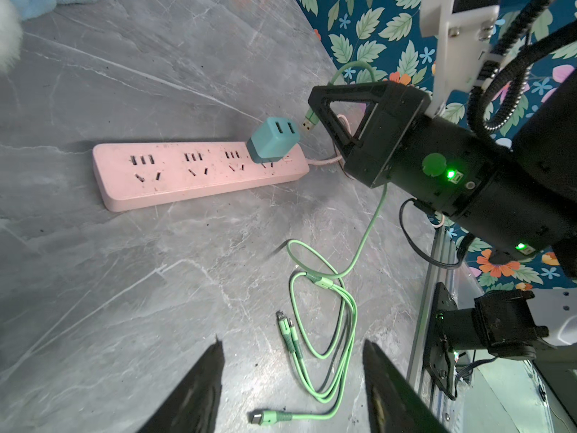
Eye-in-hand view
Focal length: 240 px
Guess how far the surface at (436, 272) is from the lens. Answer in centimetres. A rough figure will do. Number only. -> 54
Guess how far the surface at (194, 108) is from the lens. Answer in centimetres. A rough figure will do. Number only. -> 29
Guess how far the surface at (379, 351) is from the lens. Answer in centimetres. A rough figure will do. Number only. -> 8
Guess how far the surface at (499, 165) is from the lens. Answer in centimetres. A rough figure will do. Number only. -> 14
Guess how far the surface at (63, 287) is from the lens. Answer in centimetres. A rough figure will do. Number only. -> 17
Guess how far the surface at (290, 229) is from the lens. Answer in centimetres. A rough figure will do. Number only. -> 31
